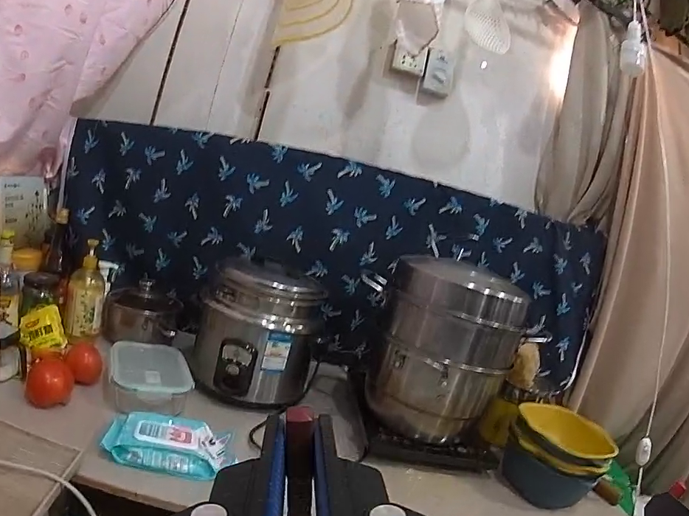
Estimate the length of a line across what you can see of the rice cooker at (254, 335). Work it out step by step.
True size ≈ 22.5 cm
Endpoints: (200, 324), (315, 348)
Size in the image = sqrt((315 - 200)^2 + (348 - 324)^2) = 117 px
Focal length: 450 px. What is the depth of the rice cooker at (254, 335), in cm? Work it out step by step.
Depth = focal length * true size / size in the image = 450 * 22.5 / 117 = 86.5 cm
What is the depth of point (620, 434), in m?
1.056
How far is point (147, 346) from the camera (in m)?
0.863
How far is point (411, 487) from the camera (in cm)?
72.6
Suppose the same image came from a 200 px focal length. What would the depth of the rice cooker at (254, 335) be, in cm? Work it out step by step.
Depth = focal length * true size / size in the image = 200 * 22.5 / 117 = 38.5 cm
